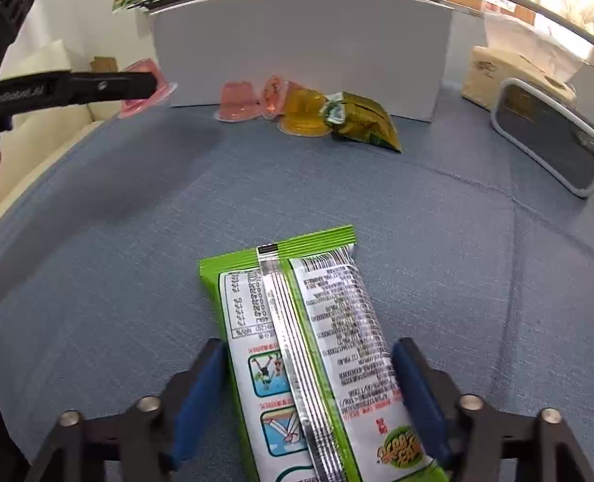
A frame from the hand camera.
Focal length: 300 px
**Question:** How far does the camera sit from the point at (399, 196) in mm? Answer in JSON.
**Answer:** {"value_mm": 180}

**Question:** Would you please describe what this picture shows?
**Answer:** A gripper's fingers are on either side of a green and white snack packet above a blue-grey cloth surface, while another gripper at the left holds a pinkish cup near several other small snacks and a white box.

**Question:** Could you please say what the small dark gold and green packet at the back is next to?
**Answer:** A yellow jelly cup

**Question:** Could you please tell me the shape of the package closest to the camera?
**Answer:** Roughly rectangular

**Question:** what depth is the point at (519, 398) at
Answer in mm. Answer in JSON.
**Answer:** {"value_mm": 95}

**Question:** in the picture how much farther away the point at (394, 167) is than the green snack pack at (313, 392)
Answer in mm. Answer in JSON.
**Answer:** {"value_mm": 108}

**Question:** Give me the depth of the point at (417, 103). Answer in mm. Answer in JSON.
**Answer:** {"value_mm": 239}

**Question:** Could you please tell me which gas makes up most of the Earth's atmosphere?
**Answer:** Nitrogen

